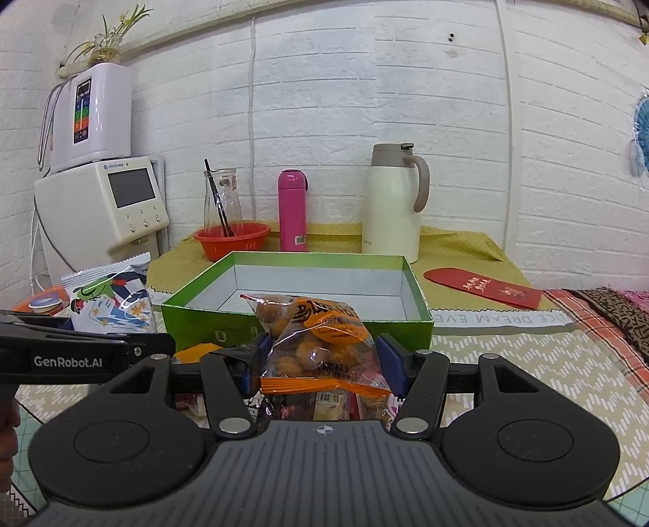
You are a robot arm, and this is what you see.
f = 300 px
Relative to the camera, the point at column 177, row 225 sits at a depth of 828 millimeters.
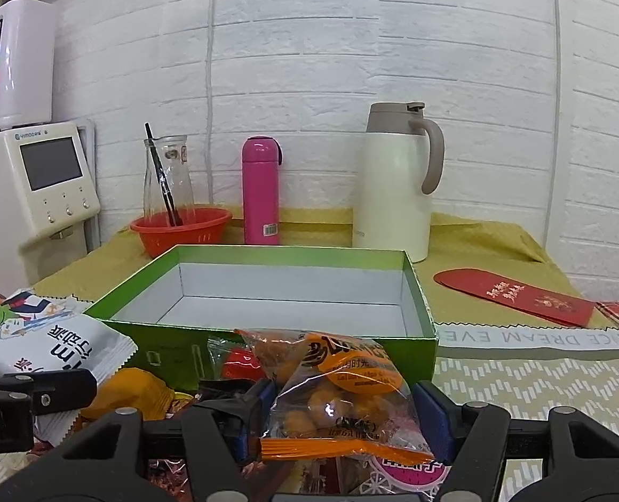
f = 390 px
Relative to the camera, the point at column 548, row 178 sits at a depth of 655 millimeters.
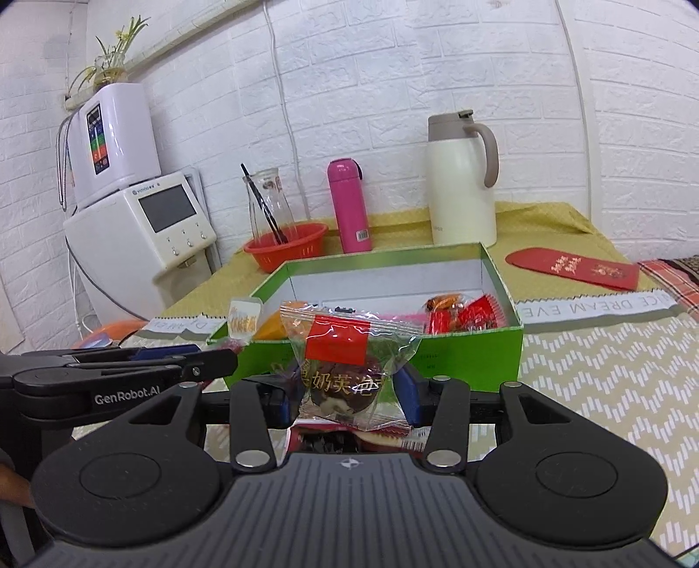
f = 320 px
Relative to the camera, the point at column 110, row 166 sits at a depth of 591 millimeters.
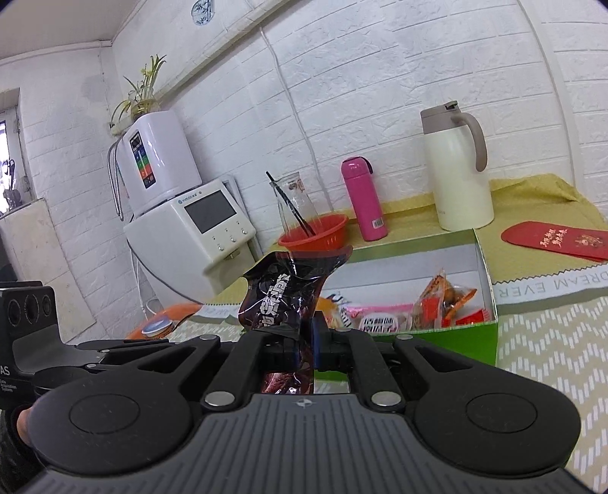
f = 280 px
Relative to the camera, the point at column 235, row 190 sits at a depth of 894 millimeters.
